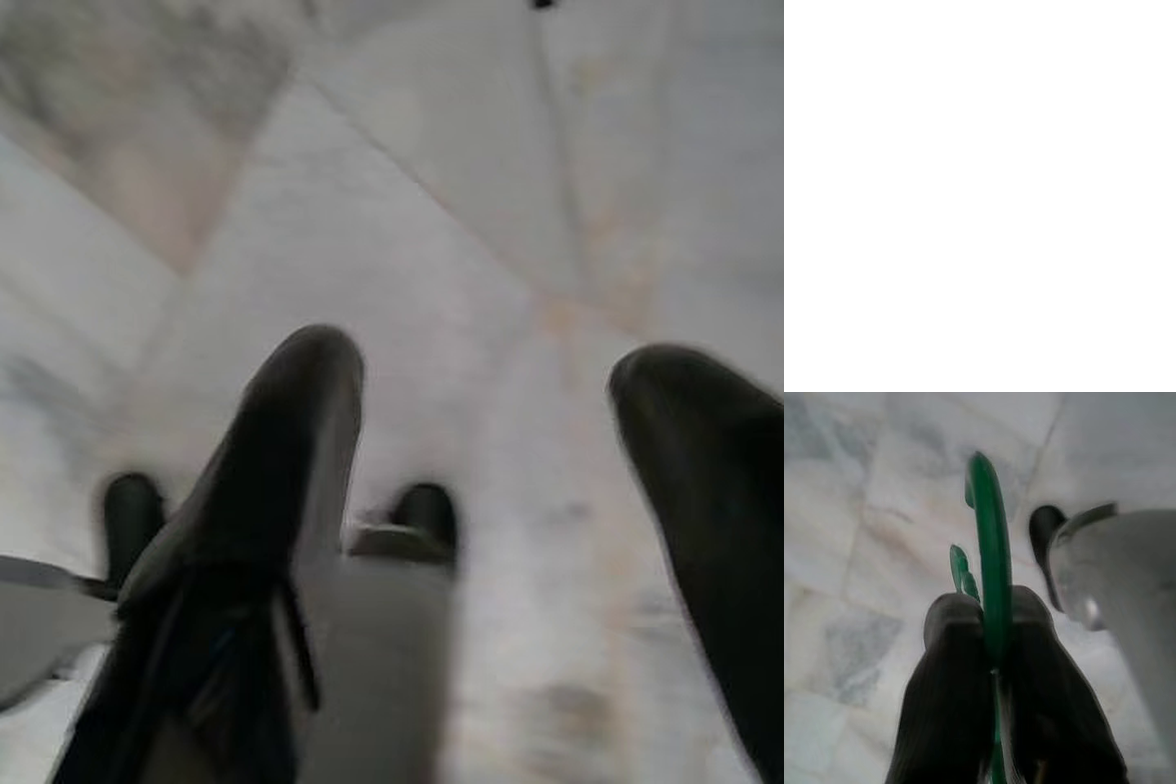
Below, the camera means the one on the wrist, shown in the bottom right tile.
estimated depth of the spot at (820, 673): 74.1 centimetres.
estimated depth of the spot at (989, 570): 7.0 centimetres.
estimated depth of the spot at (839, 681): 73.8 centimetres.
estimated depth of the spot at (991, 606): 6.9 centimetres.
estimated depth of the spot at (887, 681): 71.8 centimetres.
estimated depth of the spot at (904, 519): 62.5 centimetres.
